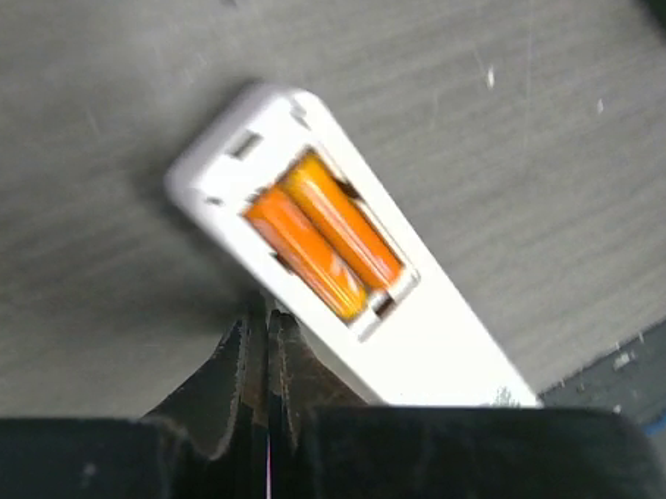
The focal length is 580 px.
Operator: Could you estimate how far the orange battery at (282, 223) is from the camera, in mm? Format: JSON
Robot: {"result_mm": 129}
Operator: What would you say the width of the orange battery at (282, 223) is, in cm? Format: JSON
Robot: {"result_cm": 1.0}
